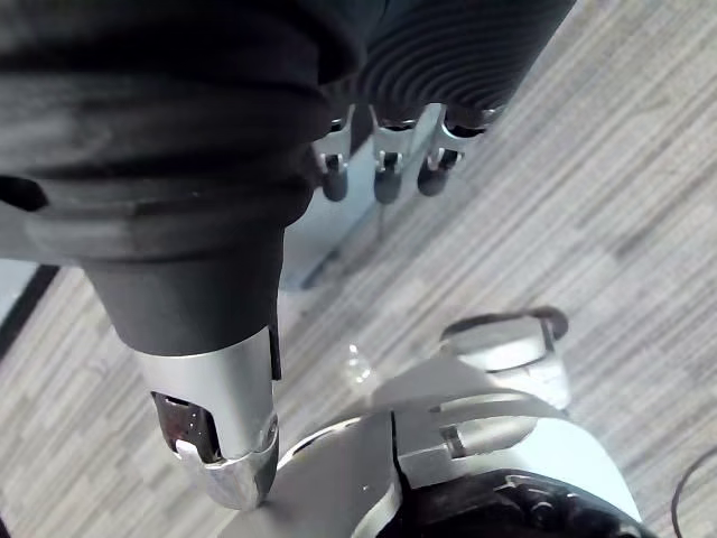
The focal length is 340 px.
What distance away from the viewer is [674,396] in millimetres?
435

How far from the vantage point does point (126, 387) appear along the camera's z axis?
2.598 ft

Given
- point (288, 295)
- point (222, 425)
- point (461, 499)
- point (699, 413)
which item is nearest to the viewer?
point (222, 425)

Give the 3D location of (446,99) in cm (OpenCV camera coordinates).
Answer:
(2.9, -5.6, 10.3)

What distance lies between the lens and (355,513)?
0.146 m

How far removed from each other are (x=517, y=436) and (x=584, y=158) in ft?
1.578

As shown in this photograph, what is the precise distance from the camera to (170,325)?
59 mm

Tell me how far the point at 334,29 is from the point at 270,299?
0.154 feet

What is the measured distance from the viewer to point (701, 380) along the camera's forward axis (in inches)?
16.78

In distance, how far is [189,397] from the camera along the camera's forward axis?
2.84 inches

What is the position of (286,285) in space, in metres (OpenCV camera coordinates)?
(-0.118, 0.007, 0.605)

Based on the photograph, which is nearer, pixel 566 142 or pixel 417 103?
pixel 417 103

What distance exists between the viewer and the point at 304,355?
24.76 inches

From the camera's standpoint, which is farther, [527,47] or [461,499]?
[461,499]

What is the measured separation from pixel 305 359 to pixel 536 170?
0.493m

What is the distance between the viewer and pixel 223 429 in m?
0.079

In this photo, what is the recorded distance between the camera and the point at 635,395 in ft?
1.475

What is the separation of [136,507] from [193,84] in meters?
1.025

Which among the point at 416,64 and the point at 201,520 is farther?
the point at 201,520

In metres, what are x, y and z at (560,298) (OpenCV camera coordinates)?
(0.300, 0.025, 0.485)

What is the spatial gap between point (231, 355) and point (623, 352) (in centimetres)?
56.0

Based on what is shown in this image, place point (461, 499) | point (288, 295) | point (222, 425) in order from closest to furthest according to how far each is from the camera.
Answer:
point (222, 425) → point (461, 499) → point (288, 295)

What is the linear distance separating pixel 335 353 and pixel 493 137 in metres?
0.443
